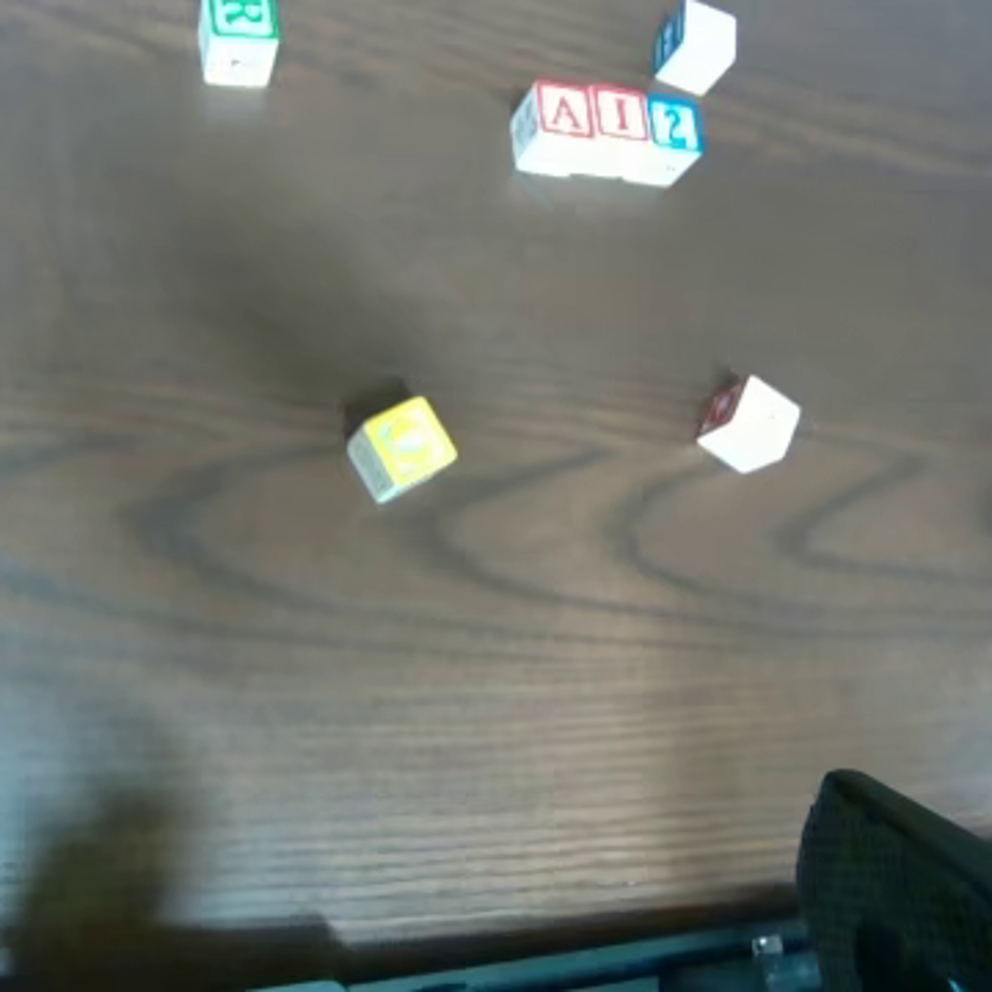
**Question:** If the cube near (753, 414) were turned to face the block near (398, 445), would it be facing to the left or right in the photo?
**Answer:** left

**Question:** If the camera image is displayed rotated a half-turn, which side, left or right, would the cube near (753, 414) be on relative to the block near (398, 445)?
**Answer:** left

